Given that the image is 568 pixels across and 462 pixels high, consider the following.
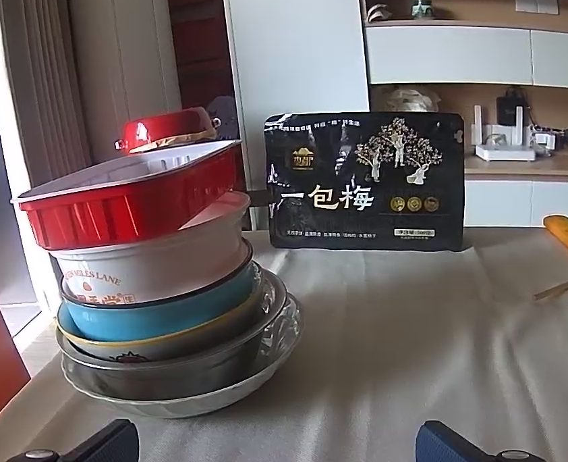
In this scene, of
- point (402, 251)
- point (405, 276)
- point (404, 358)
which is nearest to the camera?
point (404, 358)

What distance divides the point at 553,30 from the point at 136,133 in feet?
4.635

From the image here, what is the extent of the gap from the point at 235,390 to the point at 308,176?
350 mm

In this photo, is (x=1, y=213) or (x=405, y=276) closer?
(x=405, y=276)

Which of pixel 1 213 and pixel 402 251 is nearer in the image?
pixel 402 251

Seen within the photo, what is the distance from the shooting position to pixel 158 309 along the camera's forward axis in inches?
11.62

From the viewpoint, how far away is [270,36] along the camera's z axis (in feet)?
5.364

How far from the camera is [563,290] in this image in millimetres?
446

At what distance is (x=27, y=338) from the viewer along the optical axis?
1.361 metres

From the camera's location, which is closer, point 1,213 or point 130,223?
point 130,223

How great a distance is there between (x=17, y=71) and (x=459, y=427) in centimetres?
145.8

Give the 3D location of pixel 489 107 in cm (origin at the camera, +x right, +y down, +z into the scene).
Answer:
(82.6, -52.4, 189.4)

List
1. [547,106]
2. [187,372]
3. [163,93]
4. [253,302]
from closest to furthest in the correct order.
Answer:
[187,372] → [253,302] → [163,93] → [547,106]

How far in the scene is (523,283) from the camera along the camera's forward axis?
0.478 meters

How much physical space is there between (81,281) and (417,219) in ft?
1.309

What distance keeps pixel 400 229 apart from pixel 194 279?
13.33 inches

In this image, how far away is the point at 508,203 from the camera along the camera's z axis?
5.562 ft

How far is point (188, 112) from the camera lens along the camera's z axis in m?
1.354

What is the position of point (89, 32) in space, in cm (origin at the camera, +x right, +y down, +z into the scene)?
(-65.7, -70.4, 155.9)

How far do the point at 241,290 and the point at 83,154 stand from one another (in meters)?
1.508

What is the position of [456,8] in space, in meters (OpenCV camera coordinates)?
(0.621, -0.831, 1.647)

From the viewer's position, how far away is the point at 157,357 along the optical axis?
30.0 centimetres

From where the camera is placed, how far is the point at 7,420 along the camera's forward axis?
33.4 cm
